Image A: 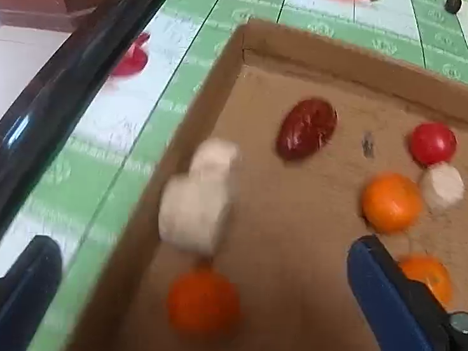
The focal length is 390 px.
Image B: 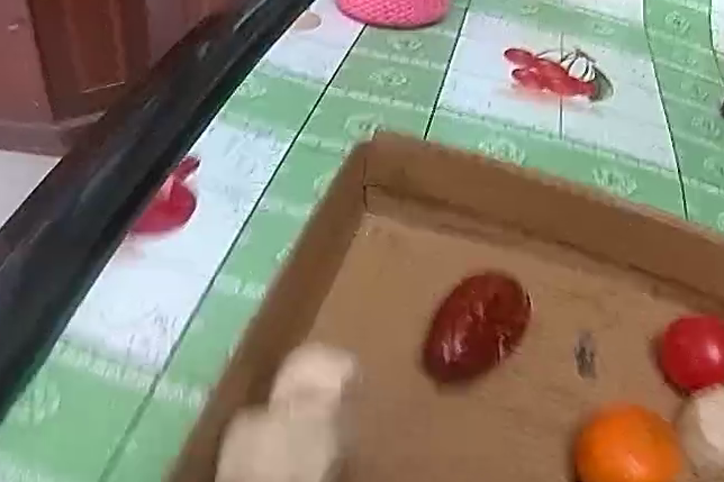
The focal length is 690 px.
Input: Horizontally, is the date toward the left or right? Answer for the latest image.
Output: right
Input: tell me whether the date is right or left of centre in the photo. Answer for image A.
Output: right
